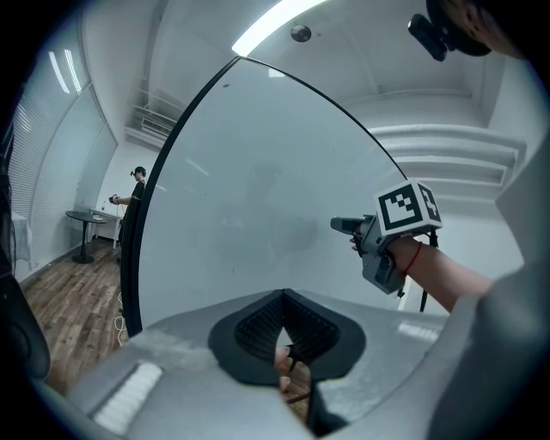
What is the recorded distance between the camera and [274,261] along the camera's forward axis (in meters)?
0.28

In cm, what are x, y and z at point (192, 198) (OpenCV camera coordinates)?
(-16.5, -4.5, 22.4)

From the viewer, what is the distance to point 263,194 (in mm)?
279

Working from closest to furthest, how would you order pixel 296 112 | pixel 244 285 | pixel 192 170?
pixel 192 170 → pixel 244 285 → pixel 296 112

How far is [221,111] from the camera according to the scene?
242 millimetres

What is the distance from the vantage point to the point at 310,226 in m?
0.33

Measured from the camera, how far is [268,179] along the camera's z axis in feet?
0.93

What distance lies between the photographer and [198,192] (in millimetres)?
228

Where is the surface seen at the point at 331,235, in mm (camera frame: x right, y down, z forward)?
(152, 37, 352)

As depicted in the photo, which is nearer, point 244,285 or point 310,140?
point 244,285

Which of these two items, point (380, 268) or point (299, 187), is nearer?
point (380, 268)

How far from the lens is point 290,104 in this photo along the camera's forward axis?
0.32m

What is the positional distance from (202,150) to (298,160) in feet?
0.76

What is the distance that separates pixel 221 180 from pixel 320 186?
254mm

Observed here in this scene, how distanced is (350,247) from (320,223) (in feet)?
0.50

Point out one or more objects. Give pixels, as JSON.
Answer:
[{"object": "person", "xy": [137, 185]}, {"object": "small table", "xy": [86, 219]}]

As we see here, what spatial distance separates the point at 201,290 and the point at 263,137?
0.37m

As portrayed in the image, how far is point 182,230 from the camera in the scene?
0.706 feet
